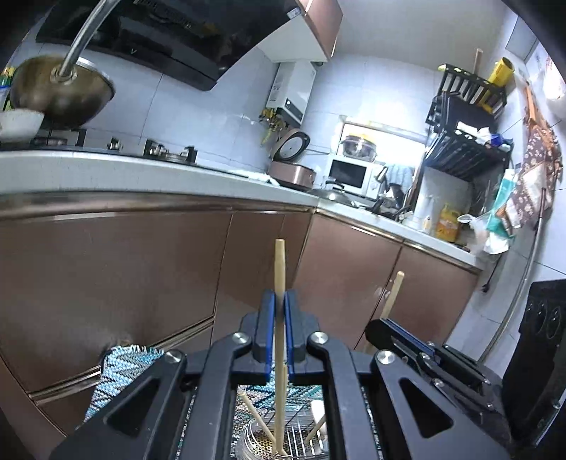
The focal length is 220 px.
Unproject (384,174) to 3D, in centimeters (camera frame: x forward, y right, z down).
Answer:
(110.4, 59.5, -36.2)

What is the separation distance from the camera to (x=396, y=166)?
1104 millimetres

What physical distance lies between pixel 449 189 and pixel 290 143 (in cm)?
118.2

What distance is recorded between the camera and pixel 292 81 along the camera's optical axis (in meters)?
1.16

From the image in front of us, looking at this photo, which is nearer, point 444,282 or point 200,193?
point 200,193

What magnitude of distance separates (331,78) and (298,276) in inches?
63.09

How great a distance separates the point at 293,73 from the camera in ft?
3.71

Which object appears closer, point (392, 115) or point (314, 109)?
point (392, 115)

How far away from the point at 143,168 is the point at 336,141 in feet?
4.99

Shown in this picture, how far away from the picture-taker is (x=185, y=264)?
419mm

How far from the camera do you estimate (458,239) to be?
1.03 metres

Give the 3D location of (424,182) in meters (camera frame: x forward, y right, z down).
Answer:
(1.226, 0.999, -0.385)

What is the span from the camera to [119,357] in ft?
0.89

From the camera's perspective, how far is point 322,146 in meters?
1.54

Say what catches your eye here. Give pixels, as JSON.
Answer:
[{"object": "perforated holder", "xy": [264, 437]}]

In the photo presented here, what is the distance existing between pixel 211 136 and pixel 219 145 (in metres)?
0.09

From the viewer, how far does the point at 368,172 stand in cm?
135.7

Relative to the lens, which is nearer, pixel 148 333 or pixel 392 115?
pixel 148 333
